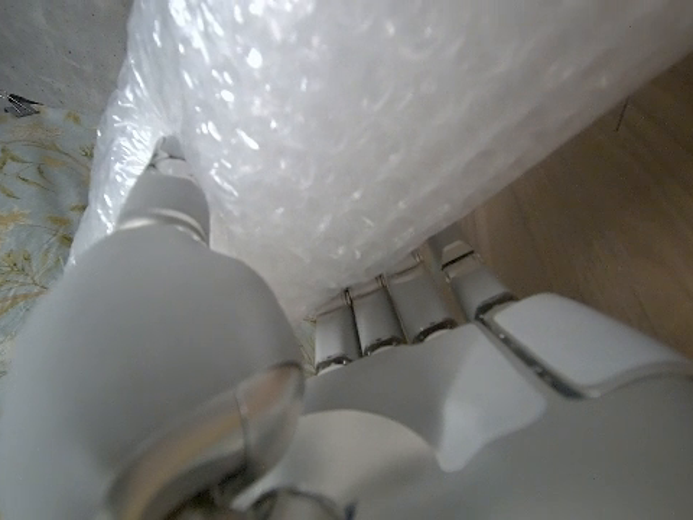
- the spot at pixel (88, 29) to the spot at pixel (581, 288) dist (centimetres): 120
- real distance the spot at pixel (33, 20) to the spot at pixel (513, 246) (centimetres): 129
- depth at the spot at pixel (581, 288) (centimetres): 18
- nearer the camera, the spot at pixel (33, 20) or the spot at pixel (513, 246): spot at pixel (513, 246)
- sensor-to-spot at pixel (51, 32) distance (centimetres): 88
